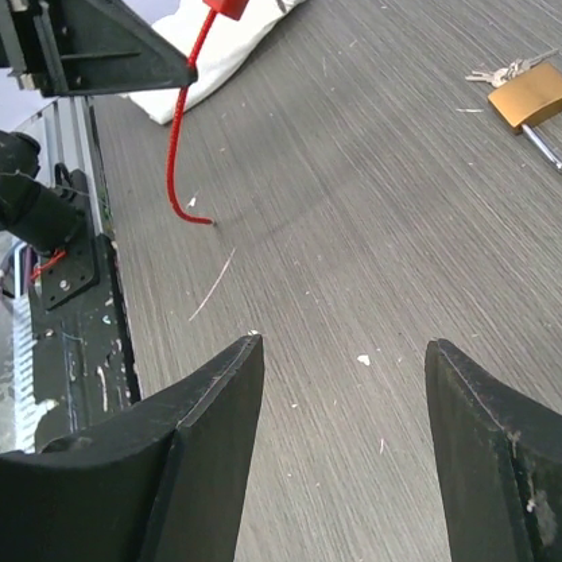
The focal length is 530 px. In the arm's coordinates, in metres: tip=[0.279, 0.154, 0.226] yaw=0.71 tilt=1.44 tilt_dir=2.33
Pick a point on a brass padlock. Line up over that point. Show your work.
Brass padlock: at (539, 93)
Spot straight below the gripper: (467, 489)
Offset right in the image ≈ 0.098 m
Offset up in the image ≈ 0.290 m
Image right, in the arm's axes = (cos(yaw), sin(yaw)) = (cos(0.71), sin(0.71)) = (0.758, 0.652)
Image up, in the arm's axes = (-sin(yaw), cos(yaw)) = (-0.652, 0.758)
Move = offset right × image right + offset up × image up = 0.098 × (0.758, 0.652) + 0.290 × (-0.652, 0.758) = (-0.115, 0.284) m
New position = tip + move = (0.279, 0.154) + (-0.115, 0.284) = (0.164, 0.438) m
Length of the move = √((-0.115)² + 0.284²) = 0.306 m
Lined up before the move (within 0.02 m)? 0.306 ≥ 0.02, so no
